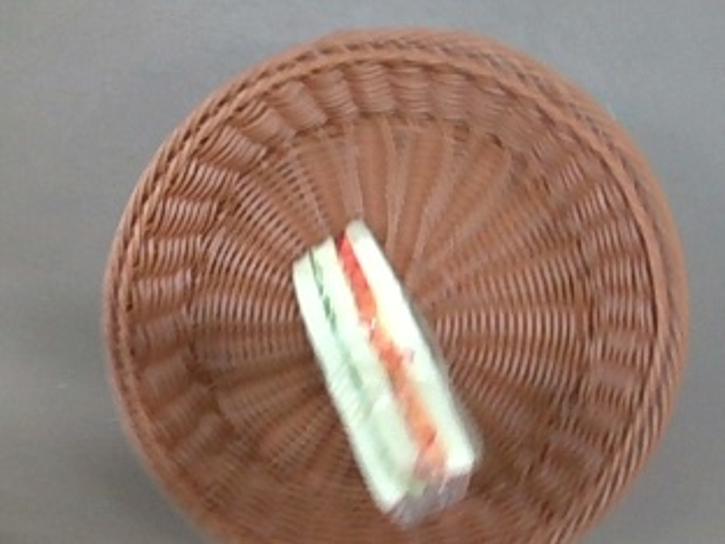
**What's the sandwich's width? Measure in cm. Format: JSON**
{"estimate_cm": 5.2}

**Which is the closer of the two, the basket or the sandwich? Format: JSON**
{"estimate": "sandwich"}

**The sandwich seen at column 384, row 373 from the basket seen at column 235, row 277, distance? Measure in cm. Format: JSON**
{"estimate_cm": 12.2}

